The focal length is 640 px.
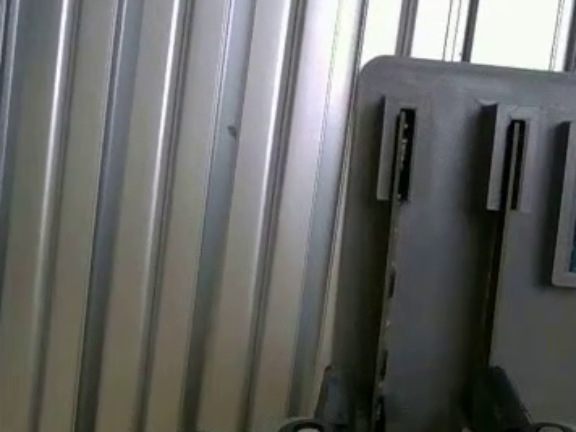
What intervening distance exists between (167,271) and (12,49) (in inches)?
3.93

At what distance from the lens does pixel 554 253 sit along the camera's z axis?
0.702 feet

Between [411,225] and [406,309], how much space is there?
0.031 metres

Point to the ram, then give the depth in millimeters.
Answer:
(382,405), 230 millimeters

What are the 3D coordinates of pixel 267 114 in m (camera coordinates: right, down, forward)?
(-0.007, -0.038, 0.238)

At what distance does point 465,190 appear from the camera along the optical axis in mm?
224

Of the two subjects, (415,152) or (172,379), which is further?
(172,379)

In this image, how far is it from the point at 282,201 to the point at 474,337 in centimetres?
8.7

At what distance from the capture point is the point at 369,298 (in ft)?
0.768

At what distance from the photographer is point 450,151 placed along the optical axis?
0.223 metres

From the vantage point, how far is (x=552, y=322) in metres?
0.225

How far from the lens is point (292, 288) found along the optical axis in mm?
243

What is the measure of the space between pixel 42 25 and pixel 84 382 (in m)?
0.136

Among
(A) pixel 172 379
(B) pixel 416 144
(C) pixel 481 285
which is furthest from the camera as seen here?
(A) pixel 172 379

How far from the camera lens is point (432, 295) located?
0.229 meters

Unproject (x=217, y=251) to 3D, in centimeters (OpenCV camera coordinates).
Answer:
(-2.6, 1.3, 24.6)

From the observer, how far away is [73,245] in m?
0.250

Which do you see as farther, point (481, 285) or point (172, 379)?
point (172, 379)
